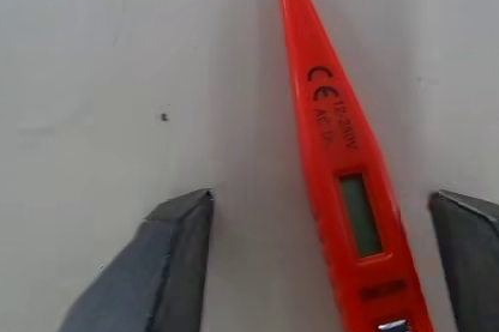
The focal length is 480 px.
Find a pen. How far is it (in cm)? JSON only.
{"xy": [348, 203], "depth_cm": 9.5}
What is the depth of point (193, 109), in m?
0.104
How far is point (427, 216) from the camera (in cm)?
11.1
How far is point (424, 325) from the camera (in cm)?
9.4
